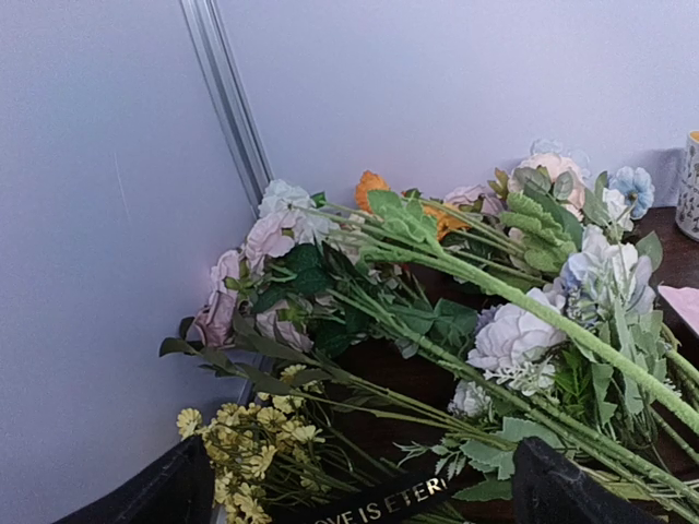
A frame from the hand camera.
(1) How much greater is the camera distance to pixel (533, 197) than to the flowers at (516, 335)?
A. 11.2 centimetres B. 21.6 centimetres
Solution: A. 11.2 centimetres
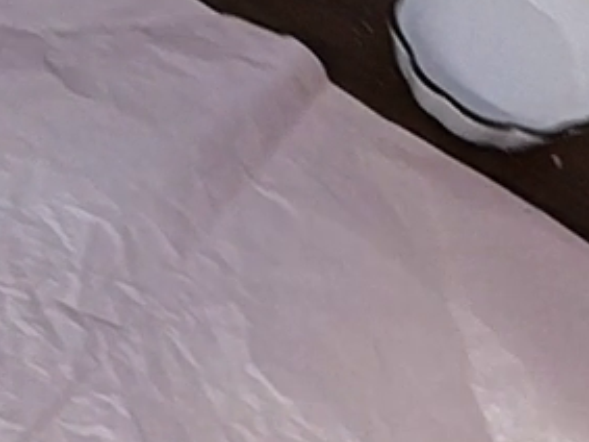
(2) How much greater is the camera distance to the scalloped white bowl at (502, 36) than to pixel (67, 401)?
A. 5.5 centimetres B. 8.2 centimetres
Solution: B. 8.2 centimetres
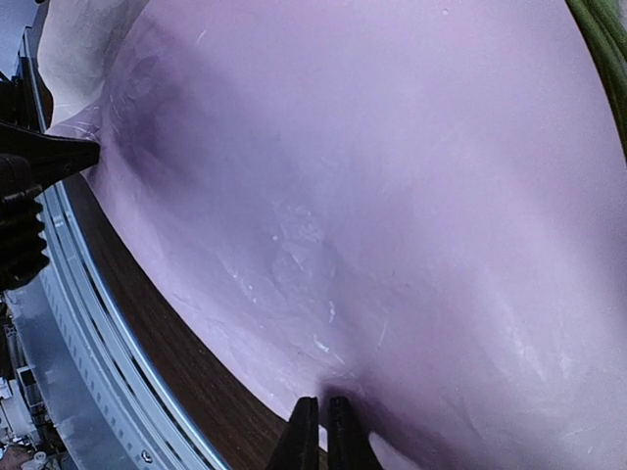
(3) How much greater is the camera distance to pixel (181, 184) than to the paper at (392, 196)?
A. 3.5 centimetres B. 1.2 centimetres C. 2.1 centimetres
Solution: A. 3.5 centimetres
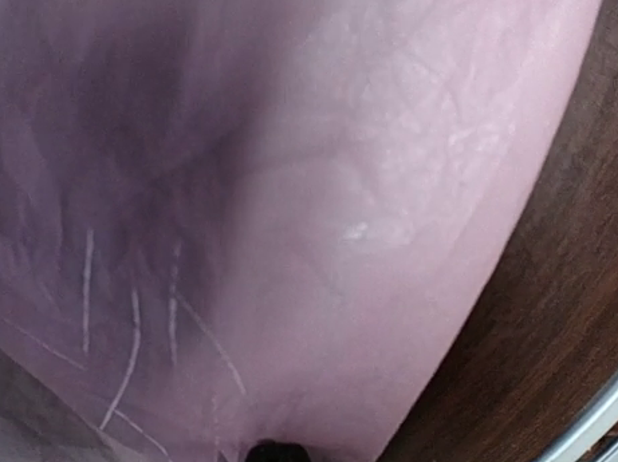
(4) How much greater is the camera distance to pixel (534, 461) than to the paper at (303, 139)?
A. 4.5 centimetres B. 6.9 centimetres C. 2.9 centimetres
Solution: C. 2.9 centimetres
